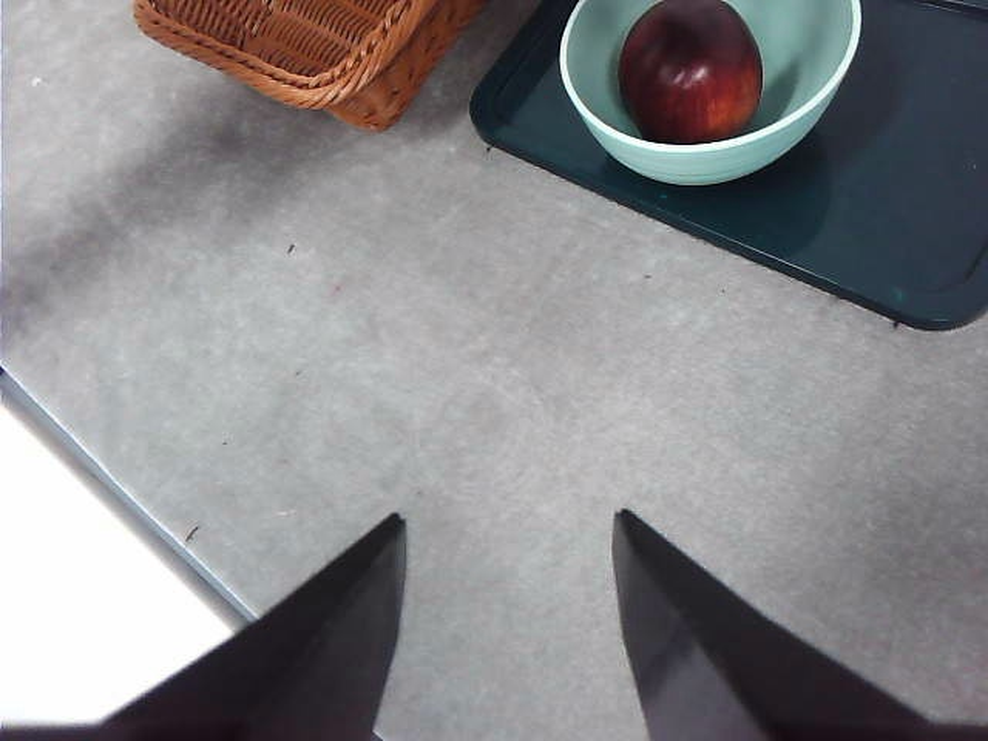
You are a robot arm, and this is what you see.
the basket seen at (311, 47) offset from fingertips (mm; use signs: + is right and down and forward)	[-121, -101, +371]
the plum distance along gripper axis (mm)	206
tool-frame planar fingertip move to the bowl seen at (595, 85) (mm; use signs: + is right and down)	[+40, -77]
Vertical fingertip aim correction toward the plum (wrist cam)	up
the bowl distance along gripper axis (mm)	241
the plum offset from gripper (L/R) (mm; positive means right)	+75
